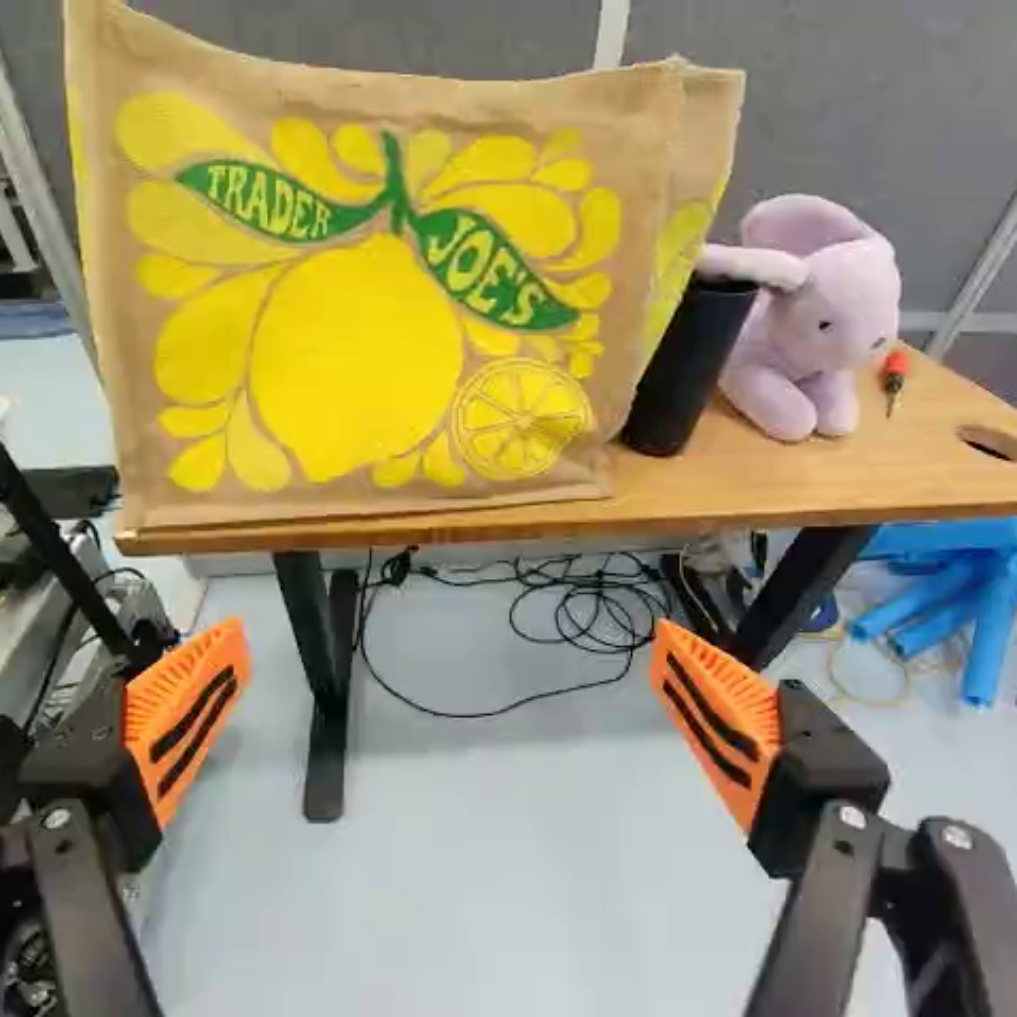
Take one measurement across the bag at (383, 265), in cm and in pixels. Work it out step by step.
Real size ~ 42.8 cm
Endpoints: (85, 265), (691, 265)
Apparent size = 691 - 85 = 606 px
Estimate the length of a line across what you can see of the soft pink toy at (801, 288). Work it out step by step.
Real size ~ 26.9 cm
Endpoints: (784, 196), (830, 436)
Apparent size = sqrt((830 - 784)**2 + (436 - 196)**2) = 244 px
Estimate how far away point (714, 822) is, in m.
0.90
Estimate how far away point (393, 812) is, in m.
0.90
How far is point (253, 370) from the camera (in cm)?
40.8
